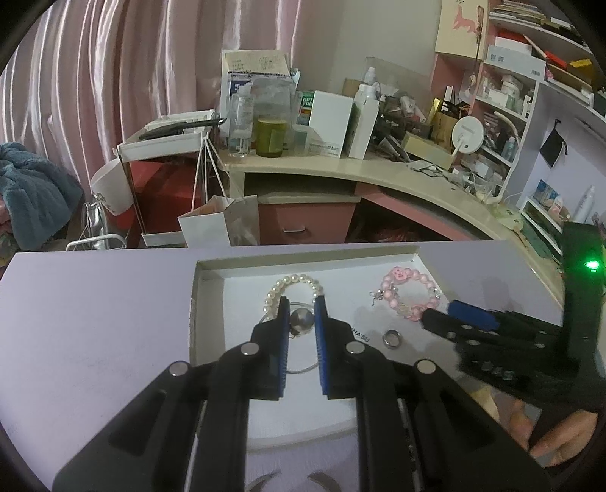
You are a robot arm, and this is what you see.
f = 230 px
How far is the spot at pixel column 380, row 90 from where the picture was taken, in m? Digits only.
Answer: 0.705
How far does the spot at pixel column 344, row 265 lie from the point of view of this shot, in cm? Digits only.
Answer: 29.0
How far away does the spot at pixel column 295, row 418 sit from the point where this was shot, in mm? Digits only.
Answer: 153
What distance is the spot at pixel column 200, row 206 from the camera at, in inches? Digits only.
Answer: 20.3
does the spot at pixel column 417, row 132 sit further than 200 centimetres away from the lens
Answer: No.
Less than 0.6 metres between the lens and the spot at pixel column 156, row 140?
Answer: Yes.
